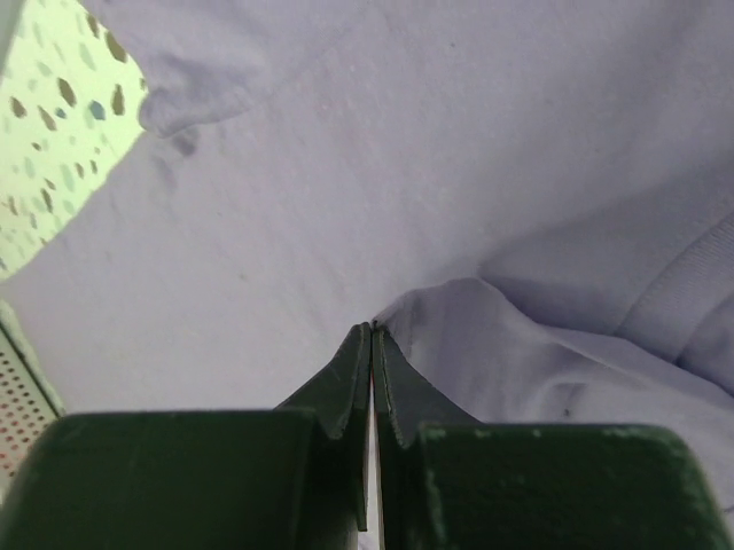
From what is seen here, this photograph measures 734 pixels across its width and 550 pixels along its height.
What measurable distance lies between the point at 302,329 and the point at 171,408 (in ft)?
0.643

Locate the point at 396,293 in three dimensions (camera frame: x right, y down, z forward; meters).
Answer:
(0.009, 0.005, 0.205)

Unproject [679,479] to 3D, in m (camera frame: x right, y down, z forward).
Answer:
(0.021, 0.014, 0.031)

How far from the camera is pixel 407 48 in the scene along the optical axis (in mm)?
162

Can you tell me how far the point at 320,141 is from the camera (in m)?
0.197

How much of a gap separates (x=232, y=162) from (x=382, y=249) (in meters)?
0.095

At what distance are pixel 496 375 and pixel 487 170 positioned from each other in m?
0.079

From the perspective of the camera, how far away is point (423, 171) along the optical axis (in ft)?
0.578

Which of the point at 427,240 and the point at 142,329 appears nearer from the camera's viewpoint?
the point at 427,240

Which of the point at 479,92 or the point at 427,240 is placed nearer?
the point at 479,92

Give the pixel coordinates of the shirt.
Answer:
(344,138)

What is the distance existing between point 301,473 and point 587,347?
0.487 ft

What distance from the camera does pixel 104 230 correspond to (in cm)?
32.6

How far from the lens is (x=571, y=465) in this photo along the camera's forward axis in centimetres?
3.1

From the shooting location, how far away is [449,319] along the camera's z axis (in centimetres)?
17.5

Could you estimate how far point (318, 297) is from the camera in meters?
0.233

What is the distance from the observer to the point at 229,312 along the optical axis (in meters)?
0.279

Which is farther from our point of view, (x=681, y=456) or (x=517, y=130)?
(x=517, y=130)
